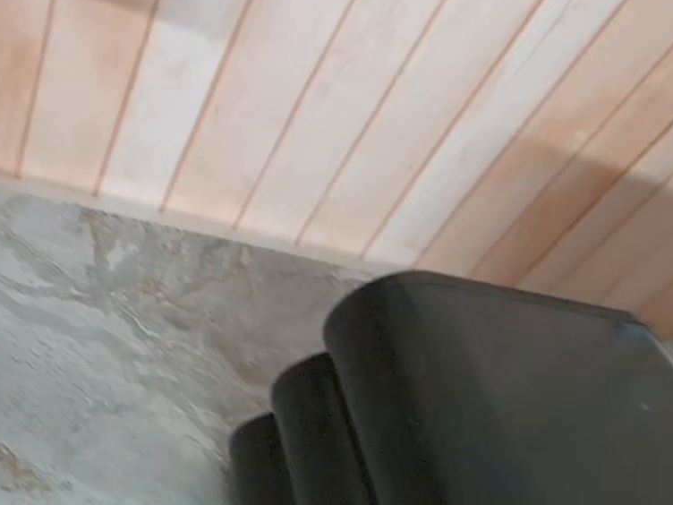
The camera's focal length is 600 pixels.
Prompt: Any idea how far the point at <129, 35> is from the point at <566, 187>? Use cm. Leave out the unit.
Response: 45.5

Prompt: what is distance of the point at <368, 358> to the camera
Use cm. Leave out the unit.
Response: 26.9

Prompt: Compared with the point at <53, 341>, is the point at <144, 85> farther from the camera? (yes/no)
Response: Yes.

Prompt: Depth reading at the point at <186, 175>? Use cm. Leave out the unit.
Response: 52.6

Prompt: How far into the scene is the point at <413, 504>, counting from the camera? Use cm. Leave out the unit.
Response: 23.9

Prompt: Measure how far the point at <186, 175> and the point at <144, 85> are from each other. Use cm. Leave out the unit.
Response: 9.2

